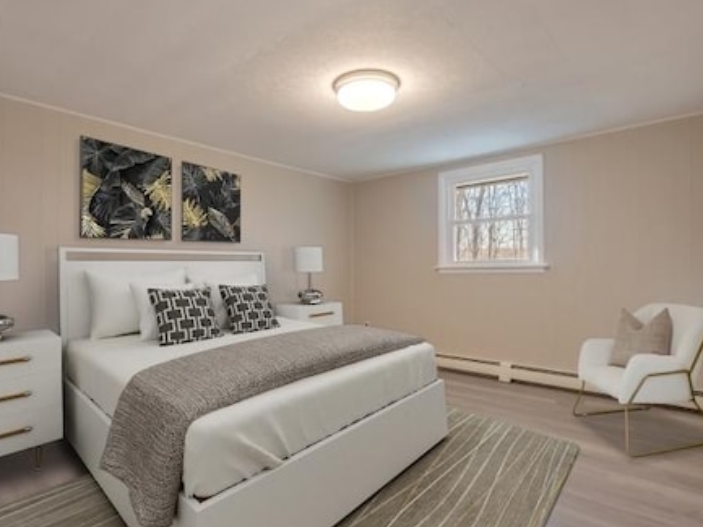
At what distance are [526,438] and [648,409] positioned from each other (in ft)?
4.04

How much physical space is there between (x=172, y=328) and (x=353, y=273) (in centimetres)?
307

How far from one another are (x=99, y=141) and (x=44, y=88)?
21.3 inches

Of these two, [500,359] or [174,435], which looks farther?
[500,359]

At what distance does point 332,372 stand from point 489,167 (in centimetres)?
309

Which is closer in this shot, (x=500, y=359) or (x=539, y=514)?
(x=539, y=514)

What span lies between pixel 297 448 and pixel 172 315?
1.40 metres

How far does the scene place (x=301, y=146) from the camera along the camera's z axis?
3.89 m

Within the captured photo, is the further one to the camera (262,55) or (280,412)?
(262,55)

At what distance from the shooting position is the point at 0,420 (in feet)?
6.97

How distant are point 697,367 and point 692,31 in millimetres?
2295

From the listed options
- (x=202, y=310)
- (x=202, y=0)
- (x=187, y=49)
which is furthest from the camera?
(x=202, y=310)

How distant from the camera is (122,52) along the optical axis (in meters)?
2.17

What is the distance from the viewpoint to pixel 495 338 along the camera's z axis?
4191mm

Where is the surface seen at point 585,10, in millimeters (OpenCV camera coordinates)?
(1037, -1123, 1913)

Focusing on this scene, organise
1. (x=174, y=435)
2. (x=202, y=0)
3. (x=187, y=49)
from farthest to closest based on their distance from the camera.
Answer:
(x=187, y=49) → (x=202, y=0) → (x=174, y=435)

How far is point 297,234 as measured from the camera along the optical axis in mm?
4661

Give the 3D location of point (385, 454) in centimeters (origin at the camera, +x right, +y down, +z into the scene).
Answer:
(17, 99, 209)

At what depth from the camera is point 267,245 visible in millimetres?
4330

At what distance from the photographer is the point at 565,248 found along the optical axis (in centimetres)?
381

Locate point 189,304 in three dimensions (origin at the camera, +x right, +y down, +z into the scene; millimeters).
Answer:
(-1086, 276, 2703)

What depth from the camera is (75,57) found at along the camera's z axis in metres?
2.21

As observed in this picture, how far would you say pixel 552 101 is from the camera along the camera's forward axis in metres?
2.92
